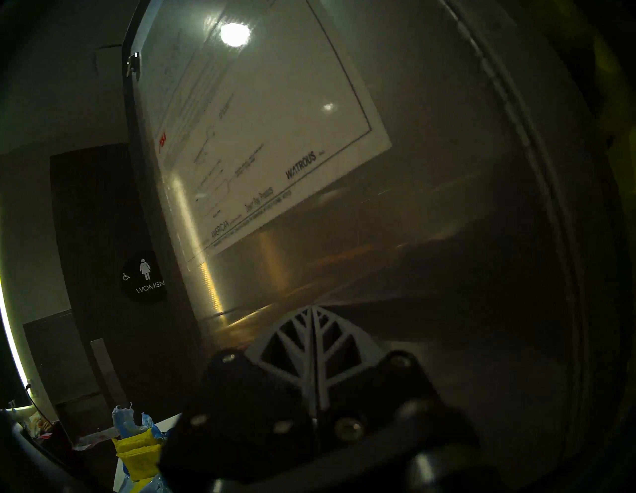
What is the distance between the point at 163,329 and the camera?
50.16 inches

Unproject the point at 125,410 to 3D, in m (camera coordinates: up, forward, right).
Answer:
(-0.320, 0.378, -0.363)

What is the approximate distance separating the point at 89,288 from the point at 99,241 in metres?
0.27

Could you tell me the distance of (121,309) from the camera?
1.20m

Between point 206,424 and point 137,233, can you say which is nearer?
point 206,424

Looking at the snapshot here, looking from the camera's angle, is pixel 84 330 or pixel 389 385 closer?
pixel 389 385

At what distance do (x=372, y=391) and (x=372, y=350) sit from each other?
0.02m

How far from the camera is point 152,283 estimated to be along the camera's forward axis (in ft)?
4.29

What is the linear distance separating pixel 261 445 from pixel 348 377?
32 millimetres

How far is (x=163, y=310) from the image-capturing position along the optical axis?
4.261 ft

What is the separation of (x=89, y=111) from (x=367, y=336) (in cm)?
200.8

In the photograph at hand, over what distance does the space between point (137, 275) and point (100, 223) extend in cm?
38.3

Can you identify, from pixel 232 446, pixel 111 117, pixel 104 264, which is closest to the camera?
pixel 232 446

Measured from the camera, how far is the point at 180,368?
4.128ft

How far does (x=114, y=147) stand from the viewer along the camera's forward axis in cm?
135.6

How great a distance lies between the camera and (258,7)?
0.11 m

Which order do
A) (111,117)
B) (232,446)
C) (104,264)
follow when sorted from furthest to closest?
(111,117) > (104,264) > (232,446)

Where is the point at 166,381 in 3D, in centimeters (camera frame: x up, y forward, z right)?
(-75.7, 120.4, -81.6)

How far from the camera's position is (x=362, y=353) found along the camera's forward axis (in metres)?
0.08

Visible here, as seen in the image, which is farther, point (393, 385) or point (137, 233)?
point (137, 233)

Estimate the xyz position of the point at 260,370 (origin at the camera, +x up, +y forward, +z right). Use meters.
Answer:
(-0.039, 0.073, -0.016)

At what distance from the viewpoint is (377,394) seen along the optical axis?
0.202ft

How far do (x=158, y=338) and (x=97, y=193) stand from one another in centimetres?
93.4
